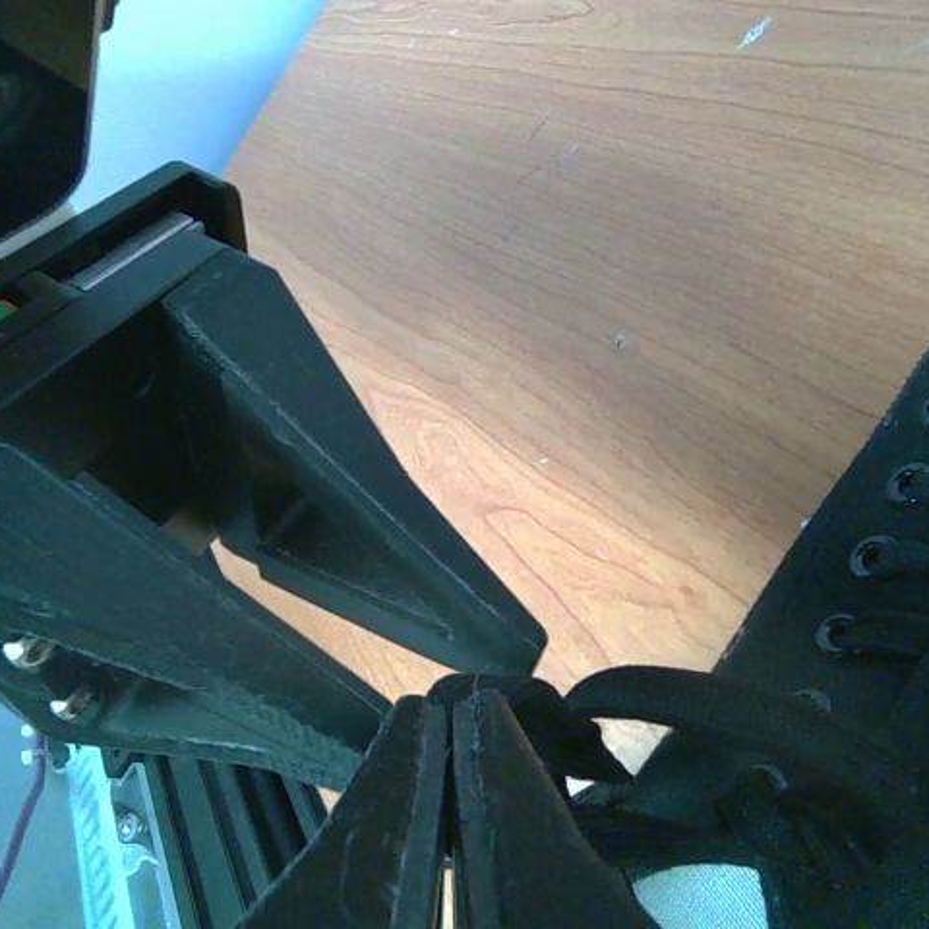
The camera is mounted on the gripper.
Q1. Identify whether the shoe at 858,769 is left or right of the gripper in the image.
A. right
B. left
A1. A.

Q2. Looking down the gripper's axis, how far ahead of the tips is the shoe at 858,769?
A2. 0.006 meters

